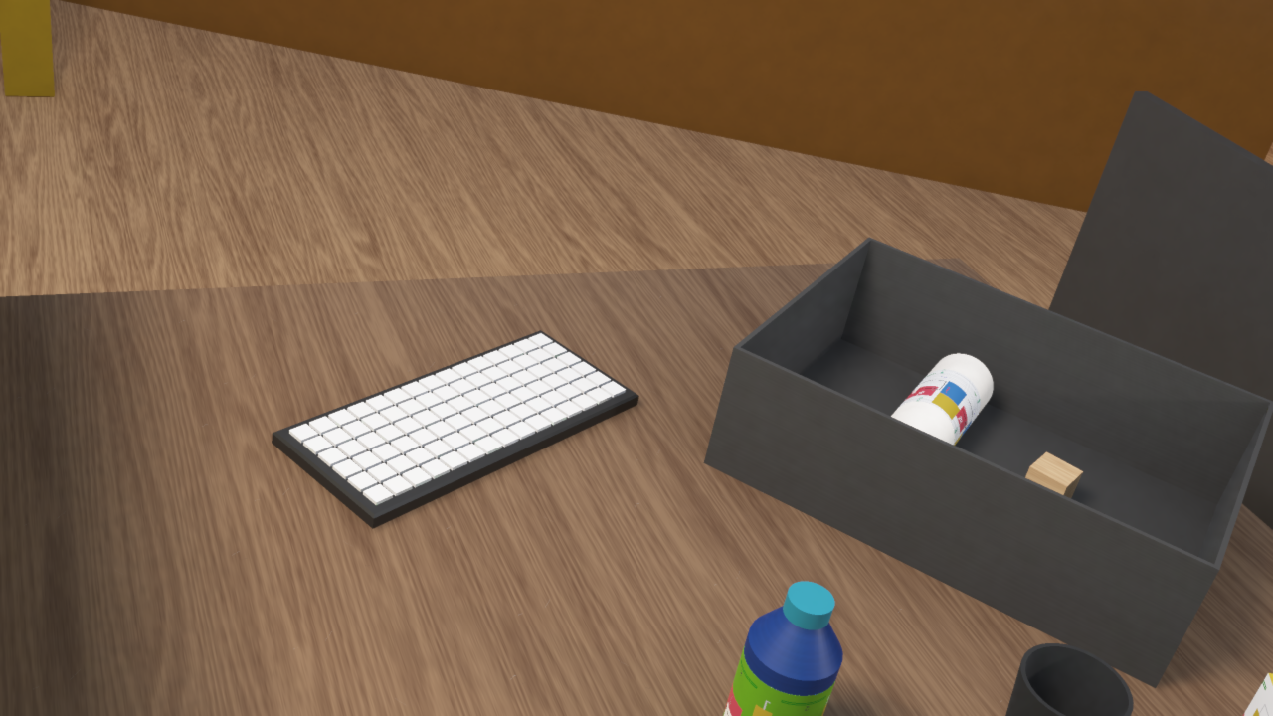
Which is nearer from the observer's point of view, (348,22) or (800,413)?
(800,413)

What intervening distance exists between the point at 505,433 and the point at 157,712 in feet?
1.236

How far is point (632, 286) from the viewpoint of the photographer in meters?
1.402

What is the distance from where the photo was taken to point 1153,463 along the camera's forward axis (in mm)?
1257

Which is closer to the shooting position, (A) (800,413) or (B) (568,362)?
(A) (800,413)

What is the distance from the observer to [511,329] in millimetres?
1285

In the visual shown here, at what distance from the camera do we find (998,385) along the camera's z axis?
4.295 feet

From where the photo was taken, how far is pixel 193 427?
1070 millimetres

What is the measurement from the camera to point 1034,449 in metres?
1.265

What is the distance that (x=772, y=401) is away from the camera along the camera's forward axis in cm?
109.3

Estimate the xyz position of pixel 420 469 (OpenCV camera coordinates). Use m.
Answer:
(-0.171, 0.088, 1.048)

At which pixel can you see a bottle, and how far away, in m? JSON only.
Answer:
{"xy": [789, 658], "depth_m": 0.819}

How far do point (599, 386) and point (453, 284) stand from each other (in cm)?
22.7

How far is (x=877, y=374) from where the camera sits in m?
1.333

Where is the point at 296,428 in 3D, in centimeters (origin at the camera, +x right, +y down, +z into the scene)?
(-27.3, 5.6, 106.5)

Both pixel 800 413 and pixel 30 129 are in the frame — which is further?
pixel 30 129

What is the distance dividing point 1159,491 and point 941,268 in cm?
29.1

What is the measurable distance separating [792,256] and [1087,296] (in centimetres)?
165.1
